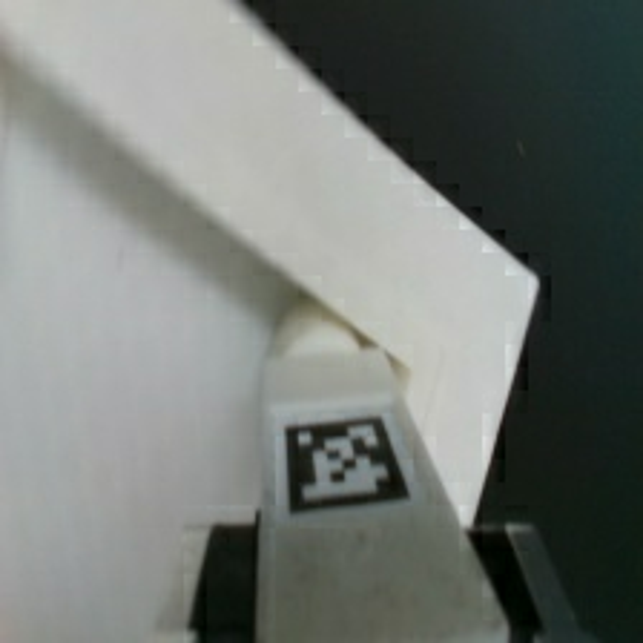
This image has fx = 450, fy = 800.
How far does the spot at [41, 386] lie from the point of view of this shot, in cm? 13.8
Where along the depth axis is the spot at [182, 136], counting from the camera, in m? 0.109
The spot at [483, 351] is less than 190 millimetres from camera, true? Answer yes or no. yes
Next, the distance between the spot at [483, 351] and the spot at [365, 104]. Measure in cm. 5.4
